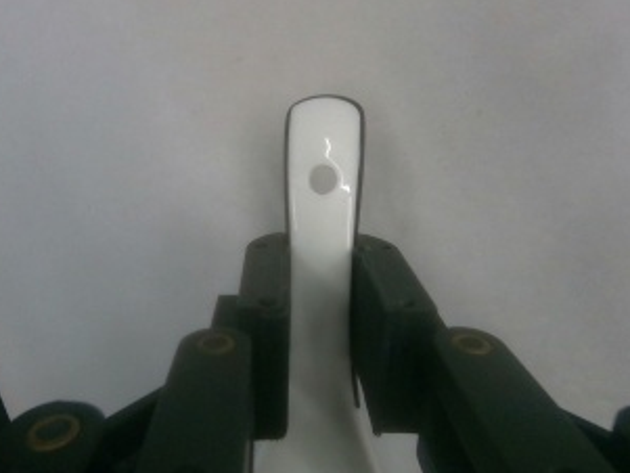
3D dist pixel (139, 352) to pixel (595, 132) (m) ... 0.143
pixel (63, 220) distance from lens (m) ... 0.124
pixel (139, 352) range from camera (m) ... 0.123
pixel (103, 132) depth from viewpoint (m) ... 0.125
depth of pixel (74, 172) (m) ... 0.124
